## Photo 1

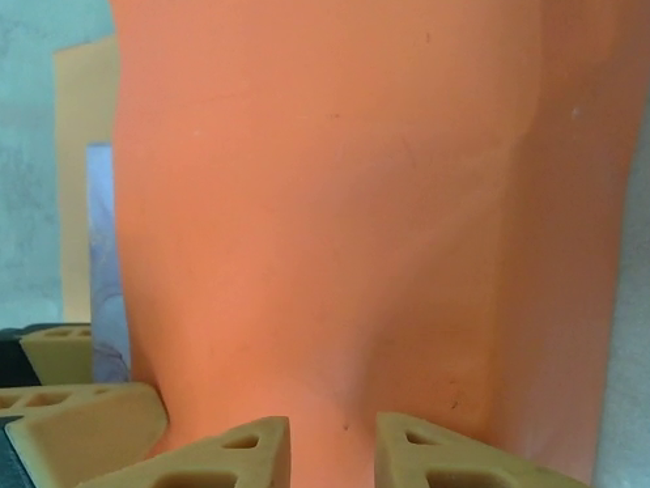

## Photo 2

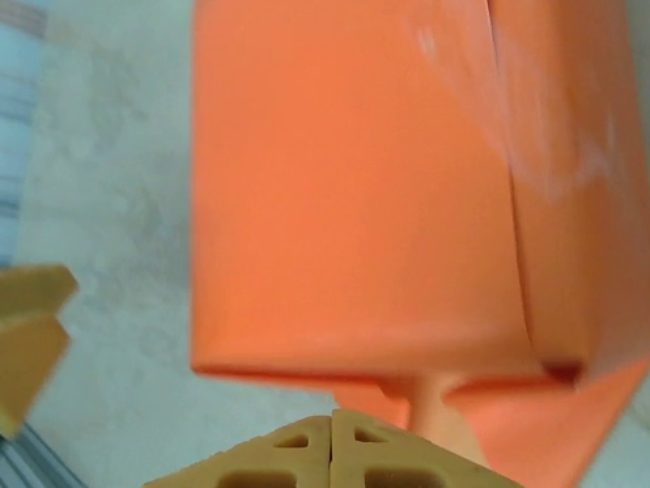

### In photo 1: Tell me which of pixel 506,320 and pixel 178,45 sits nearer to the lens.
Should be pixel 506,320.

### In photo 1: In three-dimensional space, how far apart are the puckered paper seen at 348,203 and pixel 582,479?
~95 millimeters

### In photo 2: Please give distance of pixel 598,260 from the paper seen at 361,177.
Just about 63 millimeters.

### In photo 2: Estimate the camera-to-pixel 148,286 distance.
I'd say 374 millimeters.

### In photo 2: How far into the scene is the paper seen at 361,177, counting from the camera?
143 millimeters, roughly.

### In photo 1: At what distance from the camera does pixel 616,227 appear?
About 123 millimeters from the camera.

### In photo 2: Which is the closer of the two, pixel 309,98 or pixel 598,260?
Pixel 598,260 is closer.

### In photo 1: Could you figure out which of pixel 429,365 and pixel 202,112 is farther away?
Pixel 202,112 is further.

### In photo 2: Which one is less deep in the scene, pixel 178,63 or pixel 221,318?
Pixel 221,318 is nearer the lens.

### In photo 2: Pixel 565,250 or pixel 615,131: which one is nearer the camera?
The closer one is pixel 565,250.

